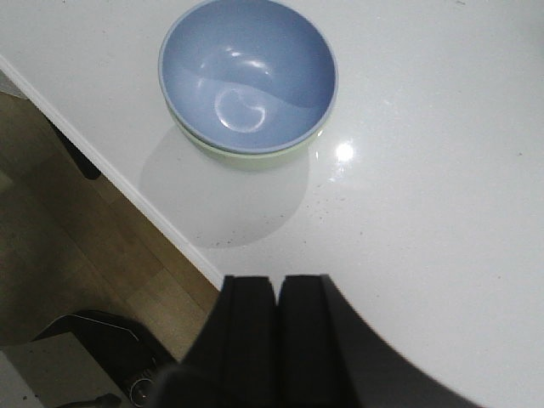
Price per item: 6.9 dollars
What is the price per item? The price per item is 6.9 dollars.
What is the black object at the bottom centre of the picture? It is the robot's gripper.
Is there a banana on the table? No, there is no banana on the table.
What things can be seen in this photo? Stacked bowls, white table, black gripper, wooden floor
Tell me the distance from the viewpoint to point (414, 36). (Unit: cm) 44.7
